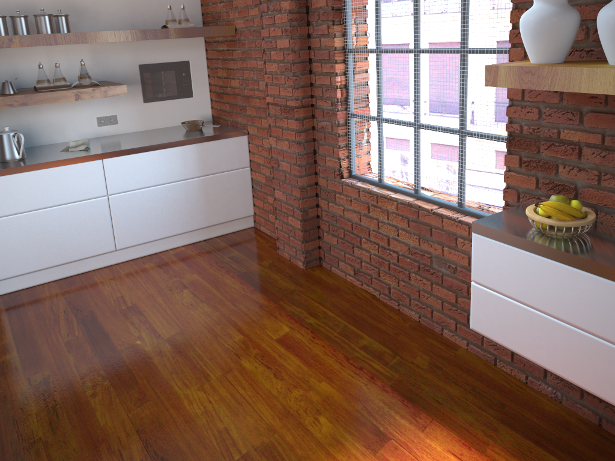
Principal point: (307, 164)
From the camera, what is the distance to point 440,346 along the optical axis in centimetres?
276

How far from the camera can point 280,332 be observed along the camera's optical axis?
2972 mm

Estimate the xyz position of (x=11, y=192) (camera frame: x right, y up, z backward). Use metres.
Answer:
(-1.97, -0.19, -3.52)

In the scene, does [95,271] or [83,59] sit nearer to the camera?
[95,271]

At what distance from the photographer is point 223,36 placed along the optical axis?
448 cm

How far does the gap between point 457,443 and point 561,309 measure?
2.41 feet

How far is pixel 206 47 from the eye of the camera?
4814 millimetres

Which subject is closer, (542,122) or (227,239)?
(542,122)

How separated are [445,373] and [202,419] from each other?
1.15m

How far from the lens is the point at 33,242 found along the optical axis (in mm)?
3644

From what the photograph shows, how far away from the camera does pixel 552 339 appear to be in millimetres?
1880

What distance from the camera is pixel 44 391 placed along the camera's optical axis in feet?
8.45

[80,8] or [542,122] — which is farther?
[80,8]

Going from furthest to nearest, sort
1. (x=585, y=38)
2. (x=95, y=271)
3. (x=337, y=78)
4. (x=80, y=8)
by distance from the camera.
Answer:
(x=80, y=8) → (x=95, y=271) → (x=337, y=78) → (x=585, y=38)

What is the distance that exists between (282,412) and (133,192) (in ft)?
7.21

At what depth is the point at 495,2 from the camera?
5958 millimetres

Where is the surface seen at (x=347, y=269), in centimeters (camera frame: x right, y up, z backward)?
(27, -70, -352)

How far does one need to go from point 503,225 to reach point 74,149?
3146 mm

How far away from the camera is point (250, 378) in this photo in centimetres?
259

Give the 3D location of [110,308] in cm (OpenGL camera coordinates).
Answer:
(-124, -92, -334)

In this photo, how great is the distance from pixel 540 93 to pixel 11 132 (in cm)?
336

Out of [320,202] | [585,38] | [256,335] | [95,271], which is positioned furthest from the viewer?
[95,271]

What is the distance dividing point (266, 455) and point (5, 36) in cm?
295
